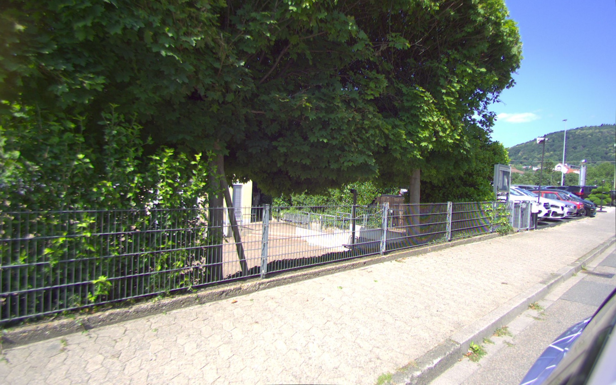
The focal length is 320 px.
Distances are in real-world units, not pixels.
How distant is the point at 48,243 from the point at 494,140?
34.8ft

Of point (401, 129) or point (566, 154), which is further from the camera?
point (566, 154)

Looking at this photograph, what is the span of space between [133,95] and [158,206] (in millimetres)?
1096

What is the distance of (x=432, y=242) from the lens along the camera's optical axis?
24.8 feet

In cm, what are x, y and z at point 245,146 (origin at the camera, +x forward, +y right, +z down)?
(450, -83, -57)

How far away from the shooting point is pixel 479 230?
377 inches

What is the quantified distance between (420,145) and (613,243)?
7.69m

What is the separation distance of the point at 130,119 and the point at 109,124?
0.23m

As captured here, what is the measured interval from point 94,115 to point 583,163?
160 feet

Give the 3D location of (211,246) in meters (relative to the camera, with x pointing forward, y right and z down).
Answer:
(14.95, -4.32, 2.62)

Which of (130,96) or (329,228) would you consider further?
(329,228)

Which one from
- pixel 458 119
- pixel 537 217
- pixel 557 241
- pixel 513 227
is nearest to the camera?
pixel 458 119

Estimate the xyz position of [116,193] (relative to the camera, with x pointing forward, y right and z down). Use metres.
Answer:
(2.96, -1.74, 0.04)

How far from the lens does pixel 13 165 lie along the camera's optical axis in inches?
91.3

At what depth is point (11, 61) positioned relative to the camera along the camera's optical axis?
2.40 m

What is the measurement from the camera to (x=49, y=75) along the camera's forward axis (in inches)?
100

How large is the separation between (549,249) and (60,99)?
377 inches

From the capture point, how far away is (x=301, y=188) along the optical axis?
6.95 m

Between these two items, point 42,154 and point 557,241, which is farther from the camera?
point 557,241

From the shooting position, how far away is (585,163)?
36.9 meters

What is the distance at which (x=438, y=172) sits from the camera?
7.93 meters

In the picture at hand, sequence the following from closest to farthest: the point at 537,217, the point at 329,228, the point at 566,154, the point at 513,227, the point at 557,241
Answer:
the point at 557,241 → the point at 513,227 → the point at 537,217 → the point at 329,228 → the point at 566,154

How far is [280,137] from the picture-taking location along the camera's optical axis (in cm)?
509
